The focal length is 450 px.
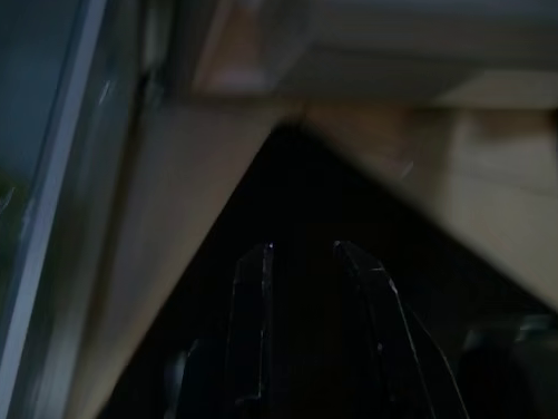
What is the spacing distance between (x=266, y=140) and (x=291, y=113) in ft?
0.195

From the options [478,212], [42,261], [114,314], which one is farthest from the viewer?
[478,212]

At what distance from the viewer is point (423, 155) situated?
2.521 ft

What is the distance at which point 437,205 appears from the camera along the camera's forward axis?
0.766m

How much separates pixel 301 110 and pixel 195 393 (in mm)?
637

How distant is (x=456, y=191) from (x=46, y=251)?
27.26 inches

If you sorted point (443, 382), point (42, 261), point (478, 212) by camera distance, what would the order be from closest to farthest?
point (443, 382)
point (42, 261)
point (478, 212)

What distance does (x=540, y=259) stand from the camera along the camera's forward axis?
0.830 metres

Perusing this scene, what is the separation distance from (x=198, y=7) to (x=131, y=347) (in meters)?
0.431

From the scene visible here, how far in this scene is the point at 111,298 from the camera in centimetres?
58.3

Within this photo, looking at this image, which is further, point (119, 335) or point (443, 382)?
point (119, 335)

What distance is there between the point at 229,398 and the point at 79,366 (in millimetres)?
584

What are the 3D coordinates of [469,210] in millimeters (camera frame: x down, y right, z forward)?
(0, 335, 788)

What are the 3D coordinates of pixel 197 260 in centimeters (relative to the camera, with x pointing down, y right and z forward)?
(6.9, -11.2, 61.2)

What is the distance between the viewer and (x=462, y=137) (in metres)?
0.795

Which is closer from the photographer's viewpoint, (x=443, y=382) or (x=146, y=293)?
(x=443, y=382)

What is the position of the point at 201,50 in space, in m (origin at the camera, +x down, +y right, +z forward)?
(-0.156, -0.077, 0.434)

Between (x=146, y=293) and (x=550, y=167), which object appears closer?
(x=146, y=293)

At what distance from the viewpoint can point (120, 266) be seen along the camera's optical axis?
0.588 metres

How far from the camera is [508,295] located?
793mm

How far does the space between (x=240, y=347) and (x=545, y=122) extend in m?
0.953

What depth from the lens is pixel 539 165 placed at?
0.844 metres

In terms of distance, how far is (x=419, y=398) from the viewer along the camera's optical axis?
6.9cm
